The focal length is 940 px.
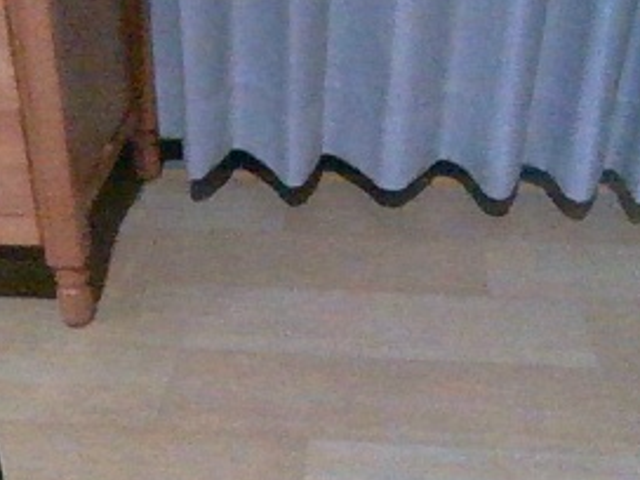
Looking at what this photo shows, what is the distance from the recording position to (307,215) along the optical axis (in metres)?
1.251

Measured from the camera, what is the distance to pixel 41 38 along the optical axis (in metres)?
0.822

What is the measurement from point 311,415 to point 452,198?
47.5cm

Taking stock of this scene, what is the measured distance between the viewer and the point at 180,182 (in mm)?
1330

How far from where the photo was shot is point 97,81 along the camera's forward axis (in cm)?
95.6

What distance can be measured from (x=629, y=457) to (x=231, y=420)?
0.380 meters

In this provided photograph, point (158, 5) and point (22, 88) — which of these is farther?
point (158, 5)

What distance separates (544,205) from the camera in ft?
4.207

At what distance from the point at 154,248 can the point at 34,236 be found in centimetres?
27.6

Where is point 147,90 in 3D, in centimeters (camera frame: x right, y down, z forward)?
(-21.0, -18.1, 114.0)

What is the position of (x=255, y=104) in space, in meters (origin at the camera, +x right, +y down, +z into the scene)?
(-0.078, -0.161, 1.123)

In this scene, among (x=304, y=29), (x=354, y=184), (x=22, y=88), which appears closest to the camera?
(x=22, y=88)

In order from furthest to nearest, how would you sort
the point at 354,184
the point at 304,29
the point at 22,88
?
the point at 354,184, the point at 304,29, the point at 22,88

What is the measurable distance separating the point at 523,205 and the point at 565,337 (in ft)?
0.940

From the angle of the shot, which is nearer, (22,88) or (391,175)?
(22,88)

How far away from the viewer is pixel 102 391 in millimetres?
945

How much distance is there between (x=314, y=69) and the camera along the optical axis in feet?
3.591

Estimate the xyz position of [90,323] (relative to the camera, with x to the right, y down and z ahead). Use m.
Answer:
(-0.257, 0.094, 1.042)

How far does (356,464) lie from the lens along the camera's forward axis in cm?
86.8

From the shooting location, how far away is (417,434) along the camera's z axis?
0.904 m

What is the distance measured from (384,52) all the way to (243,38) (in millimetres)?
163

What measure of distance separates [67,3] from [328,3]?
0.318 metres
